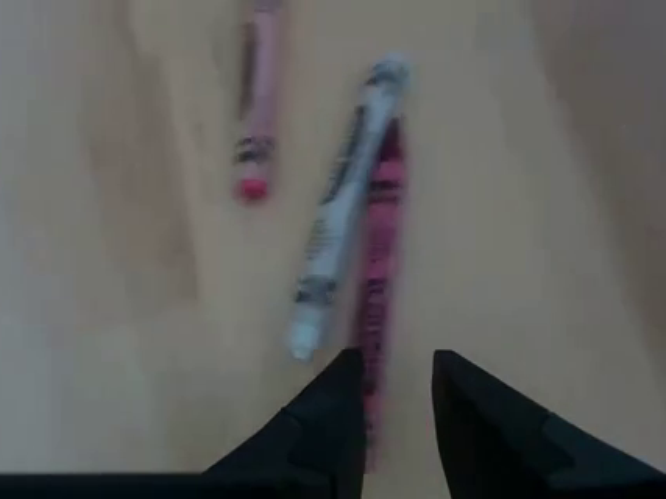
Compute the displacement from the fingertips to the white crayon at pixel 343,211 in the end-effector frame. 1.4 centimeters to the left, 2.7 centimeters up and 3.3 centimeters forward, relative to the hand.
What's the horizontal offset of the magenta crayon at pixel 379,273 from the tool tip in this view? 0.4 centimeters to the left, approximately.
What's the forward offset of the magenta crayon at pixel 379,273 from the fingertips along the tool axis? I'd say 2.7 centimeters.
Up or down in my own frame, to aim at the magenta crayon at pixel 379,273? Should be up.
